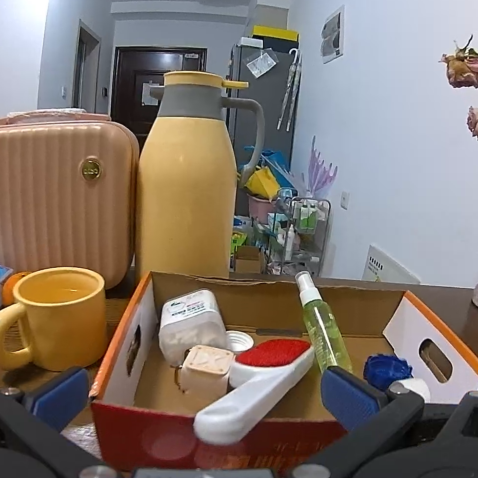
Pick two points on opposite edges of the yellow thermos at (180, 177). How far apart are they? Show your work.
Real span ≈ 13.8 cm
Endpoints: (138, 170), (238, 188)
Span in the image = √((238 − 138)² + (188 − 170)²) = 102 px
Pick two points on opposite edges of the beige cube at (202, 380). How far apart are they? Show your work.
Real span ≈ 5.4 cm
Endpoints: (198, 403), (209, 346)
Span in the image = √((209 − 198)² + (403 − 346)²) = 58 px
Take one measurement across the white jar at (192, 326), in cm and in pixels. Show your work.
Real span ≈ 6.5 cm
Endpoints: (158, 338), (221, 317)
Span in the image = √((221 − 158)² + (338 − 317)²) = 66 px
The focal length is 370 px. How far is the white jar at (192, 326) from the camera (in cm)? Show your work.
Distance = focal length × real span / span in the image = 370 × 6.5 / 66 = 36.4 cm
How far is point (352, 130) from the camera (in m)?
1.72
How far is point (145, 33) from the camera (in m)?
3.84
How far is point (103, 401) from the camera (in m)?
0.22
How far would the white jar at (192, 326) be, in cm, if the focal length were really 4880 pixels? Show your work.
Distance = focal length × real span / span in the image = 4880 × 6.5 / 66 = 480.6 cm
